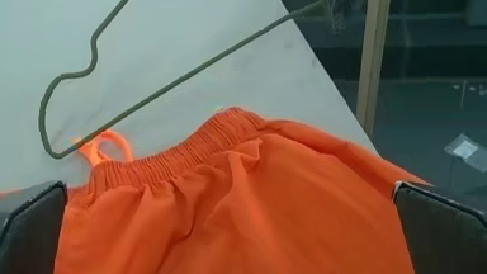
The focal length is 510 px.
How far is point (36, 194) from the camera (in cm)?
9.3
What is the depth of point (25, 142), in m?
0.420
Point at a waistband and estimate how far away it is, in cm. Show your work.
Pixel: (235, 124)
Edges: (83, 194), (260, 117)
Size in the image = sqrt((260 - 83)^2 + (194 - 117)^2) = 193 px
Real size: about 12.6 cm
Distance from the camera = focal length * real size / size in the image = 510 * 12.6 / 193 = 33.3 cm
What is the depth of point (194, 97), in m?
0.418
